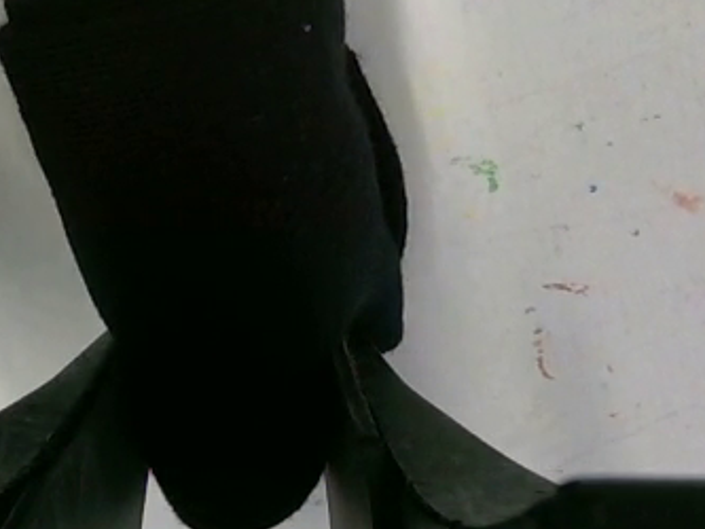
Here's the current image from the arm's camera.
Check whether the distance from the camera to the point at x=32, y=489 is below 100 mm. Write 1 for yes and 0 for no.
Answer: 1
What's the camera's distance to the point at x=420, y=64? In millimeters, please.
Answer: Somewhere near 145 mm.
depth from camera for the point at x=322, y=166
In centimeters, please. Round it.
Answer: It's roughly 11 cm from the lens.
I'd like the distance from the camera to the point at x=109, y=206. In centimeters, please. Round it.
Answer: About 10 cm.
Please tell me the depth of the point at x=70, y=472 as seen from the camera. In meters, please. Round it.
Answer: The camera is 0.09 m from the point at x=70, y=472.
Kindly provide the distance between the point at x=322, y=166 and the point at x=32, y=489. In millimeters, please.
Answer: Roughly 53 mm in a straight line.
